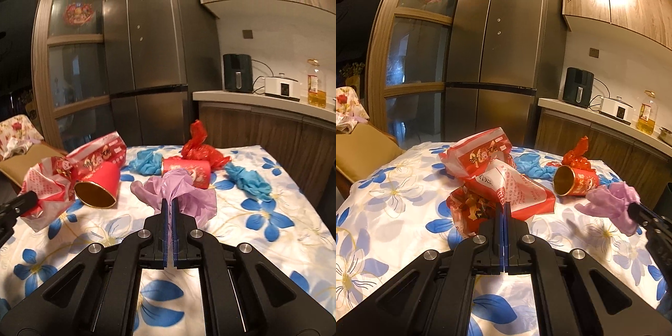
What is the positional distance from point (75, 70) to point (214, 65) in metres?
1.09

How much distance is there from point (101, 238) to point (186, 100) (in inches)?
31.66

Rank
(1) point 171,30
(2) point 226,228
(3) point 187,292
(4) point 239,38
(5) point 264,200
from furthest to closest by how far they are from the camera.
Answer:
(4) point 239,38 > (1) point 171,30 > (5) point 264,200 > (2) point 226,228 > (3) point 187,292

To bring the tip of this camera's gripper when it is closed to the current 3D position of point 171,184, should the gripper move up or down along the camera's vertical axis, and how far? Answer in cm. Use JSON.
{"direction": "up", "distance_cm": 1.9}

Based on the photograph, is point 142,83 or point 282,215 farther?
point 142,83

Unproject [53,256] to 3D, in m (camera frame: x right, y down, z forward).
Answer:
(-0.164, 0.129, 0.155)

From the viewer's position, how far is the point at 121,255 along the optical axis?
0.07 m

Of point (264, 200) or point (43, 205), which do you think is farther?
point (264, 200)

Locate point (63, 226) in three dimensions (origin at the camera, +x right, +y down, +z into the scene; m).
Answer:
(-0.176, 0.100, 0.208)

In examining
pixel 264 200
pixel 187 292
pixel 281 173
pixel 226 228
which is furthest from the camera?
pixel 281 173

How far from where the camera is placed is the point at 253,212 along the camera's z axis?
8.66 inches

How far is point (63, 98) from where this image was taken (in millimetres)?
914

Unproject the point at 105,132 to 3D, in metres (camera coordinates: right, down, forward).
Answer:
(-0.563, -0.317, 1.322)

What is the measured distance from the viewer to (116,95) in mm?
1095

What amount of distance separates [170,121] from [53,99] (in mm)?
884

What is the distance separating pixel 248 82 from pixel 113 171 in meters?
1.08

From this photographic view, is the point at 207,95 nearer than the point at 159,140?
Yes

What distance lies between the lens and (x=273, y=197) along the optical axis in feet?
0.81

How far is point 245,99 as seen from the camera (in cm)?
67.8

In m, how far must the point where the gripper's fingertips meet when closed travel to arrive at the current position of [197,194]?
0.03

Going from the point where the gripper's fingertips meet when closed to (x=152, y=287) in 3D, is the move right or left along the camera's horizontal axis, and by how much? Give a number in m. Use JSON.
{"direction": "left", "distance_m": 0.020}

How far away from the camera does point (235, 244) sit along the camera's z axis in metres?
0.17

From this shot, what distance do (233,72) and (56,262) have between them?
123.3 cm

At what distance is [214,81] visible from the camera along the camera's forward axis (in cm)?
104.0

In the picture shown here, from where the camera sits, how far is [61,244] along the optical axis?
0.581ft

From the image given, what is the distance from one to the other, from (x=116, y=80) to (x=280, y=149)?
1175mm

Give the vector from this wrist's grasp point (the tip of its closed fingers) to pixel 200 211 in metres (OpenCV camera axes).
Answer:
(0.029, 0.008, 0.016)
